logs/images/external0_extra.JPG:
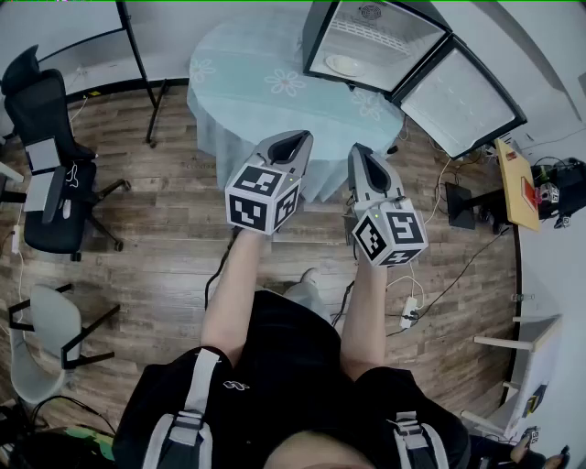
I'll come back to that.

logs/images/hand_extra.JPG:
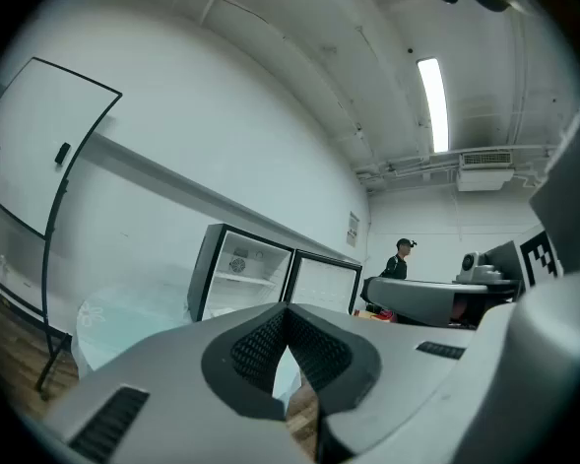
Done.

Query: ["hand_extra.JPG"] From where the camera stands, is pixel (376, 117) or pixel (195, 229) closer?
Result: Pixel (195, 229).
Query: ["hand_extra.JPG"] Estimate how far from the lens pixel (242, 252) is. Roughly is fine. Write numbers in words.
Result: Eighty-five centimetres.
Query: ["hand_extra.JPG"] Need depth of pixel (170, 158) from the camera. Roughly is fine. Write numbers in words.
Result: Seventy-six centimetres.
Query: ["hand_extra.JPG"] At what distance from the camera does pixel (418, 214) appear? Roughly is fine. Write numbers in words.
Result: Two hundred forty-seven centimetres.
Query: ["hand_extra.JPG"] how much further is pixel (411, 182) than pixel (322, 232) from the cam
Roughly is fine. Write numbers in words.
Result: Sixty-eight centimetres.
